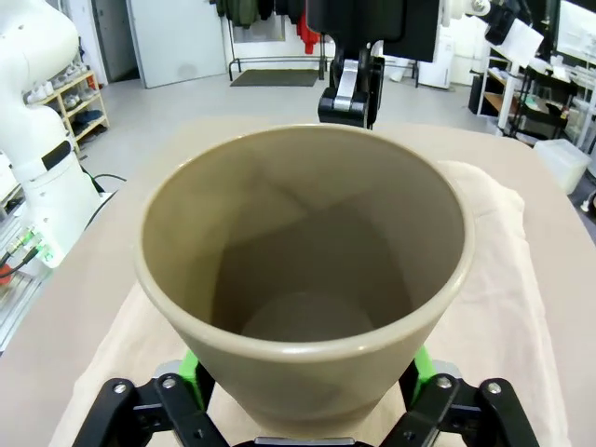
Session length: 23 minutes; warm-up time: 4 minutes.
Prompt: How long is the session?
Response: The session is 23 minutes long.

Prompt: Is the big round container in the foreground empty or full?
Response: The container looks empty.

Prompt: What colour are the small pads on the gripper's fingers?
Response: The pads on the gripper's fingers are bright green.

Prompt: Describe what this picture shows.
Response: A black gripper is at a large beige, cup-shaped container over a cloth-covered table, with a white robot arm, shelves and hanging clothes in the room behind.

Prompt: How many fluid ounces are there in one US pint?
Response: 16 fluid ounces

Prompt: nearer the camera? the cup seen at (298, 270) or point (239, 177)
Answer in JSON.
Response: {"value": "point (239, 177)"}

Prompt: What's the z-distance of point (196, 427) from the camera in millimetres? Answer in JSON.
Response: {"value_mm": 73}

